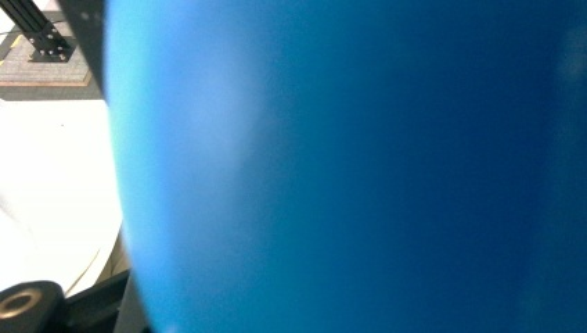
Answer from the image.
(1) Tell me the distance from the viewpoint to the spot at (368, 42). Reply in plain English.
Solution: From the viewpoint of this photo, the spot at (368, 42) is 3 centimetres away.
(2) Tell me the distance from the viewpoint to the spot at (276, 113). Reply in plain English.
Solution: From the viewpoint of this photo, the spot at (276, 113) is 4 centimetres away.
(3) Tell me the distance from the viewpoint to the blue wall located at (346, 167). Reply in plain English.
Solution: From the viewpoint of this photo, the blue wall located at (346, 167) is 4 centimetres away.
(4) Tell me the distance from the viewpoint to the spot at (310, 113). Reply in plain English.
Solution: From the viewpoint of this photo, the spot at (310, 113) is 4 centimetres away.
(5) Tell me the distance from the viewpoint to the spot at (402, 35). Reply in plain English.
Solution: From the viewpoint of this photo, the spot at (402, 35) is 3 centimetres away.
